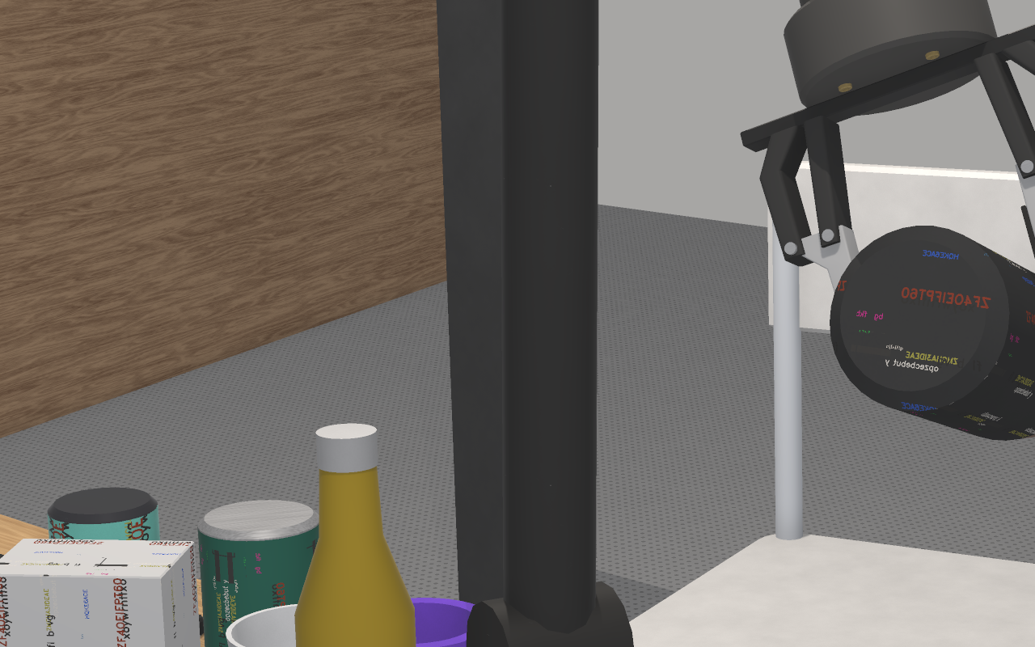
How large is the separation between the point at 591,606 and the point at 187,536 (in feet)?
10.226

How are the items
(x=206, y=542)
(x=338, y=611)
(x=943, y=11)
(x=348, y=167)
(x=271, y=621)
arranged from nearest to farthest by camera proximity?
(x=943, y=11) → (x=338, y=611) → (x=271, y=621) → (x=206, y=542) → (x=348, y=167)

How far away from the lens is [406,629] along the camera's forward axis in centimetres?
127.9

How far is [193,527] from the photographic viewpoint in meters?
4.386

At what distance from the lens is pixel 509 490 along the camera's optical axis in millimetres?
1266

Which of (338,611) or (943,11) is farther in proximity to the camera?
(338,611)

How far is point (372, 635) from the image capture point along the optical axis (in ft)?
4.150

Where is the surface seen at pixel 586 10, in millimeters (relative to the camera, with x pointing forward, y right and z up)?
(1197, 32, 145)

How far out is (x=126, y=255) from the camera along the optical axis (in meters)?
5.317

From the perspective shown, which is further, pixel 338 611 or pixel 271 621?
pixel 271 621

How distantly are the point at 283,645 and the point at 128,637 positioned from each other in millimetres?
178

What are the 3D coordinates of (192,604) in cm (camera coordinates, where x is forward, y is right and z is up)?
(133.1, -16.8, -14.5)

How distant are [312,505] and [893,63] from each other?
3632 mm

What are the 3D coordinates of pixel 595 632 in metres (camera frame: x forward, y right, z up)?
(1.280, 0.039, -0.153)

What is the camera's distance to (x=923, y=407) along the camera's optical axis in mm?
859

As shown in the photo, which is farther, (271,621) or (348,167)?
(348,167)

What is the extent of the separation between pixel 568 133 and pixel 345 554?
9.32 inches

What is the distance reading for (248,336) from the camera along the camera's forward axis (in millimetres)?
5711

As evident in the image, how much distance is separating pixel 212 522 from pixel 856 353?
2.472 ft

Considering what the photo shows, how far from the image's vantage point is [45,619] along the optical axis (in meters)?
1.290

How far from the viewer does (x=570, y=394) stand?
4.075ft

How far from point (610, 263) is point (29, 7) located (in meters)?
2.022

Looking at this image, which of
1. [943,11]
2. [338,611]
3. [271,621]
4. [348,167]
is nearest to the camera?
[943,11]
